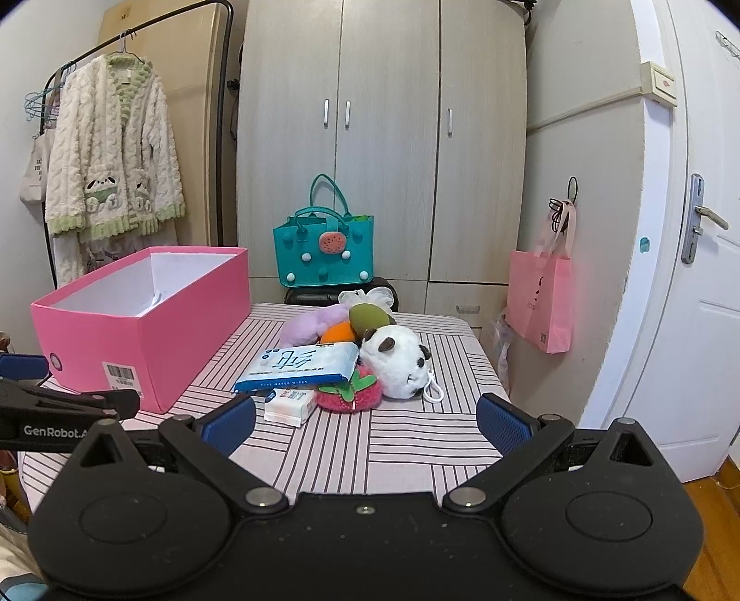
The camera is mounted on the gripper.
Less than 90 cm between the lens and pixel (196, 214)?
No
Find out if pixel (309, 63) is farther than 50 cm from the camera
Yes
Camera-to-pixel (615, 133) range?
58.3 cm
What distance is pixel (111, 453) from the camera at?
6.7 cm
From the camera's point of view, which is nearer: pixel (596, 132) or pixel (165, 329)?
Pixel (165, 329)
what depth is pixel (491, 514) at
5.4 cm
